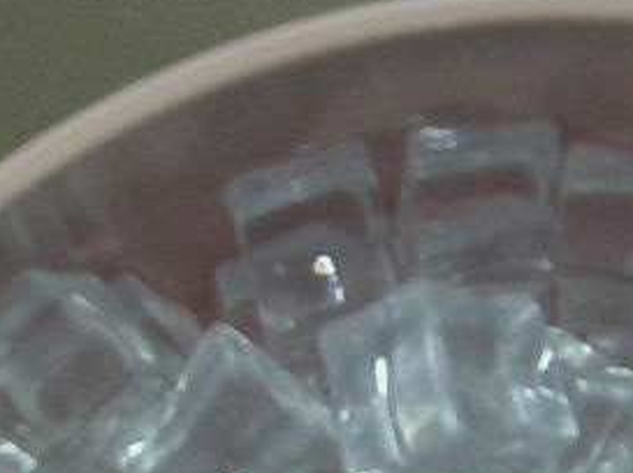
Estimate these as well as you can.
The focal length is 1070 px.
depth of the spot at pixel x=323, y=147	19 cm
Euclidean distance the spot at pixel x=207, y=242 to the spot at pixel x=270, y=390	3 cm
d(the spot at pixel x=506, y=332, the spot at pixel x=323, y=147)	4 cm
the spot at pixel x=207, y=242 depth value	19 cm
the spot at pixel x=506, y=332 z distance from camera	18 cm
the spot at pixel x=270, y=390 distance from lens	17 cm
viewer distance to the spot at pixel x=573, y=91	19 cm
